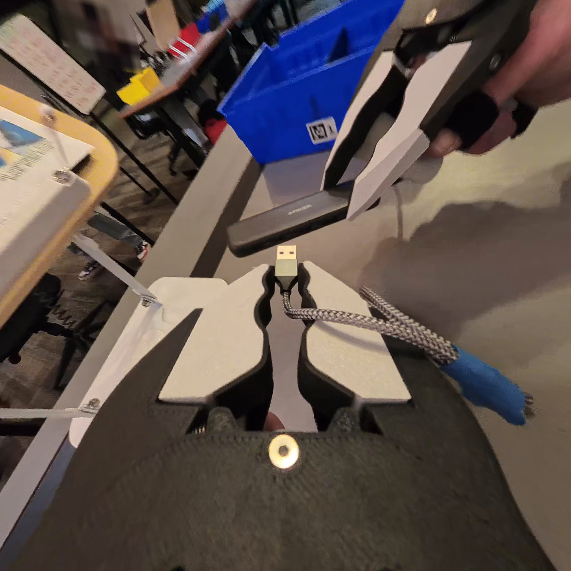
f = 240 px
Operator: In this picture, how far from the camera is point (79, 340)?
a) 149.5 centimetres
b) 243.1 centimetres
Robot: a
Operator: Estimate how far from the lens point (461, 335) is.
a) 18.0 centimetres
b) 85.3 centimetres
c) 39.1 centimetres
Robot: a
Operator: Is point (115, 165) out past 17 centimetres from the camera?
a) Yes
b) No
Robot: a
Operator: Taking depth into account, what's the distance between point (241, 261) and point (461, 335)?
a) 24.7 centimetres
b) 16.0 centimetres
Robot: a
